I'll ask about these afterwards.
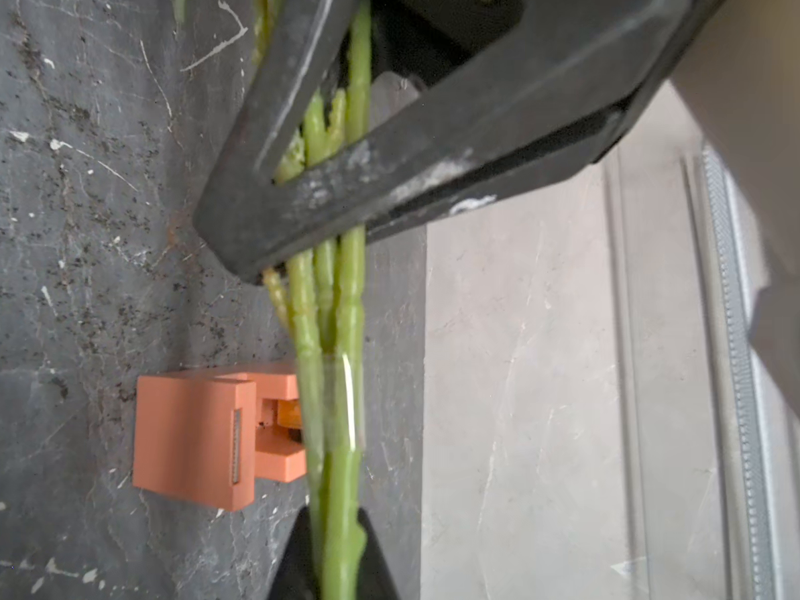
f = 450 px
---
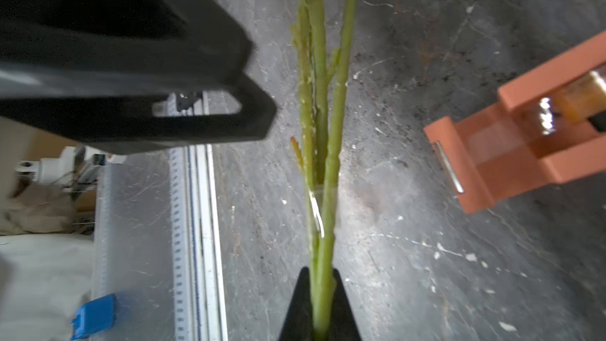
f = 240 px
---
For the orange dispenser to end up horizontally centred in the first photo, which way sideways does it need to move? Right
